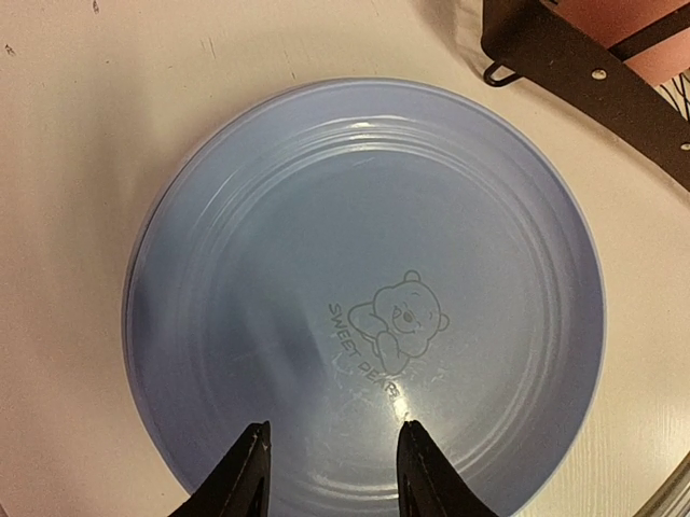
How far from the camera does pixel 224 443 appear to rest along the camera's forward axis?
118mm

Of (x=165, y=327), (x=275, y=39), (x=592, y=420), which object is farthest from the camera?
(x=592, y=420)

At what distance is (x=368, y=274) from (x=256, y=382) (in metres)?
0.062

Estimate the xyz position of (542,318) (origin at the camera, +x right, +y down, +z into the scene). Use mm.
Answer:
(102, 32, 159)

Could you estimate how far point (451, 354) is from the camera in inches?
5.91

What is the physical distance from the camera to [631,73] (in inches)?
5.13

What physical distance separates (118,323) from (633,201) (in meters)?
0.337

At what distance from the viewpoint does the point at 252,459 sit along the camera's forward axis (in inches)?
2.91

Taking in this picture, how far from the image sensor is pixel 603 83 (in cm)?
14.8

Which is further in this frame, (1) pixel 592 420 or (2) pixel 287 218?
(1) pixel 592 420

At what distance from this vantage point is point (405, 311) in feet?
0.487

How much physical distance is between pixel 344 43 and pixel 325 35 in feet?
0.038

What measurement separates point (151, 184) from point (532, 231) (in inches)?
7.10

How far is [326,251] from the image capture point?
0.145 metres

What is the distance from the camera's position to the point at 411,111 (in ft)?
0.474

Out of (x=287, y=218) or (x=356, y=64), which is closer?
(x=287, y=218)

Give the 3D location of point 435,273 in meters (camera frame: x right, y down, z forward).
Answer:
(0.042, 0.009, 0.153)
